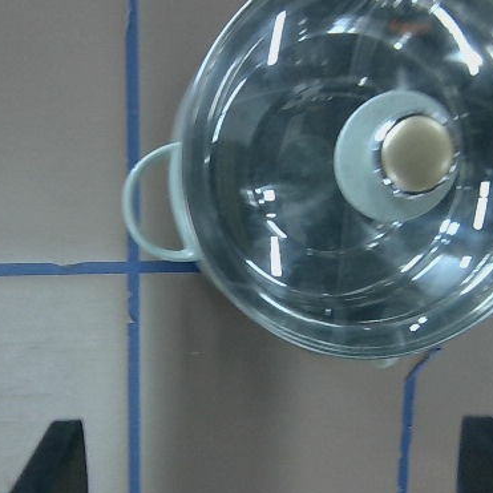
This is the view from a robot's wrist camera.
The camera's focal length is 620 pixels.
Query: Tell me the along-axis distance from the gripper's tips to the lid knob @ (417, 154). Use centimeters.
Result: approx. 16.9 centimeters
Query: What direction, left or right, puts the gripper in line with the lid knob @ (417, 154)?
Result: right
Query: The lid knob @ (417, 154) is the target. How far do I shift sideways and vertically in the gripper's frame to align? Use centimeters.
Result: 8.0 centimeters right, 7.1 centimeters up
